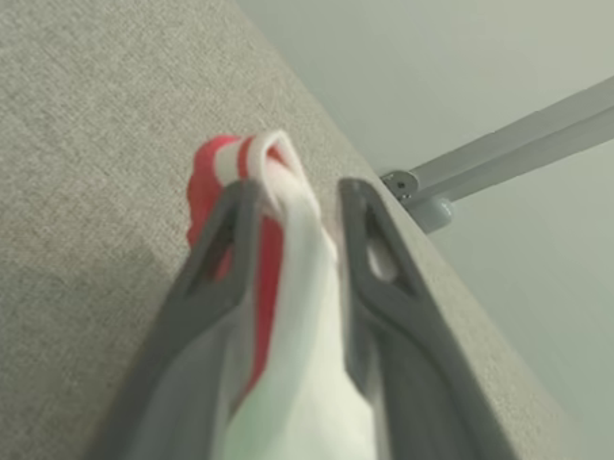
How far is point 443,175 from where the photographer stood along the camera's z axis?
69.7cm

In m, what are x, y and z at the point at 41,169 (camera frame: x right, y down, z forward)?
(-0.073, -0.016, 0.177)

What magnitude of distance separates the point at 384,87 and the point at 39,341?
53.4 cm

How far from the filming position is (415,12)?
1.945ft

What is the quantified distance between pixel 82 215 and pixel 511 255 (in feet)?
2.092

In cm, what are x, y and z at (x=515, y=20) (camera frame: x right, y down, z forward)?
(18.4, -18.5, 57.7)

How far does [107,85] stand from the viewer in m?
0.209

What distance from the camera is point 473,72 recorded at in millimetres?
616

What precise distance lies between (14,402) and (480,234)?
0.649 meters

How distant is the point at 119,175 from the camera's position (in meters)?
0.199

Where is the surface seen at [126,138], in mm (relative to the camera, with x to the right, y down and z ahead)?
(-57, -29, 206)

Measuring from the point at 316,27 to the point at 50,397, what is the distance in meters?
0.526

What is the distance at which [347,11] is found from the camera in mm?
606

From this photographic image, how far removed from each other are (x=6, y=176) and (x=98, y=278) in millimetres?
36

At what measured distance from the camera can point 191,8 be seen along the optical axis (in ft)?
0.871

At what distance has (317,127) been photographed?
12.14 inches

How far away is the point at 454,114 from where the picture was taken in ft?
2.127

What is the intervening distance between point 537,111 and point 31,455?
57.6 cm
